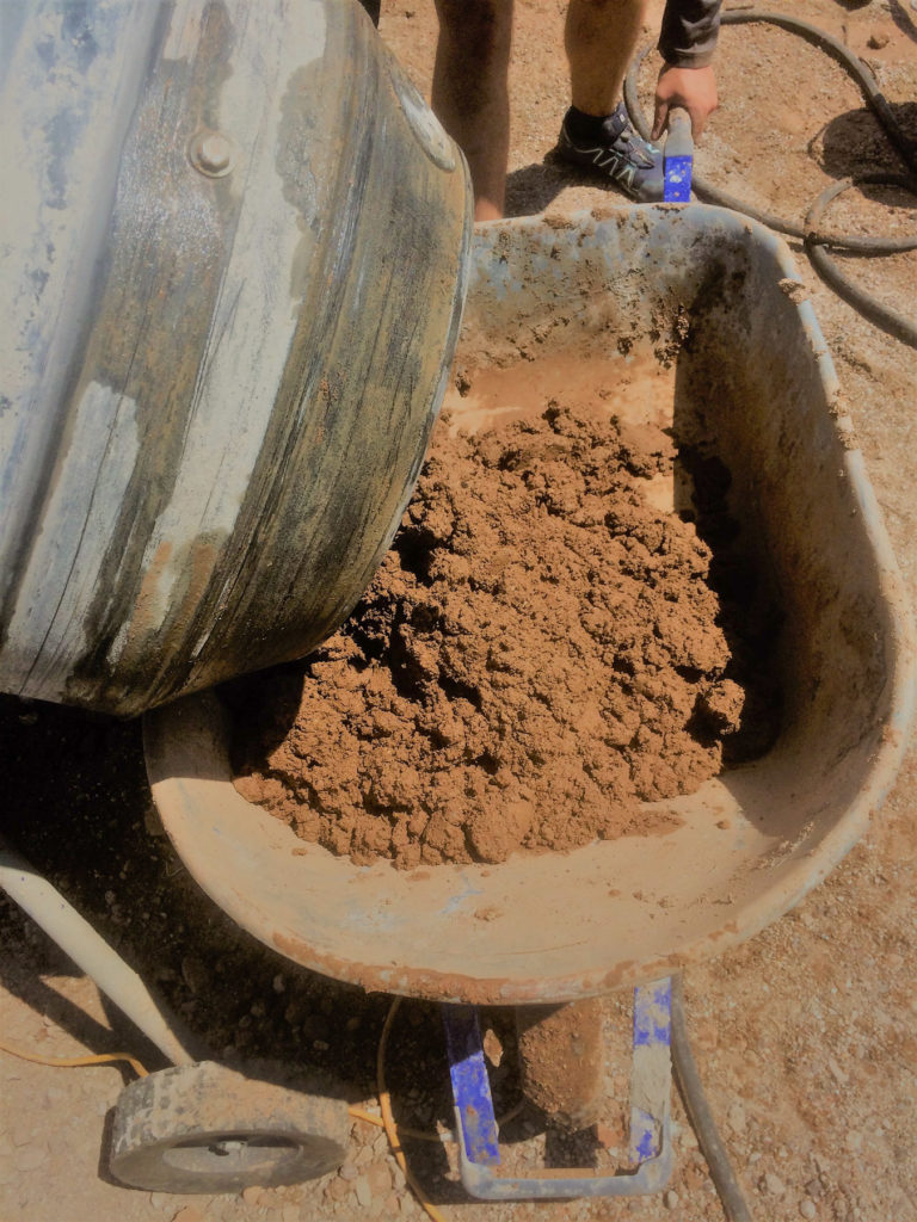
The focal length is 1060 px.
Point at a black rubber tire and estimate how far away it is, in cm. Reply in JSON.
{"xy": [223, 1131], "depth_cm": 101.4}
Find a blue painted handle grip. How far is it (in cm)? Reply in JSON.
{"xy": [677, 158], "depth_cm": 124.4}
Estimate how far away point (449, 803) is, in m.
0.991
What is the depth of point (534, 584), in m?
1.100
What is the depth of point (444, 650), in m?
1.040
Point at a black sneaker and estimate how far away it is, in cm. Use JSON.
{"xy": [617, 156], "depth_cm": 195.2}
